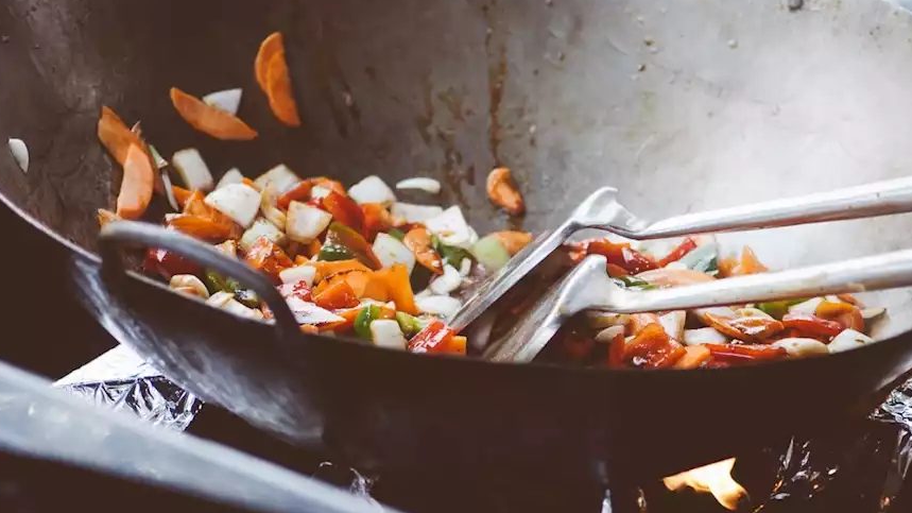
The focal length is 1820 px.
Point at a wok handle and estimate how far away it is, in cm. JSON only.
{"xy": [196, 256], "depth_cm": 67.0}
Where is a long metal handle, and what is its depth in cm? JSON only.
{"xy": [892, 269], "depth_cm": 73.7}
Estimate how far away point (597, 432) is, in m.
0.71
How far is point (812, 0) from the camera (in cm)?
100.2
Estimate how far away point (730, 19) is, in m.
1.04
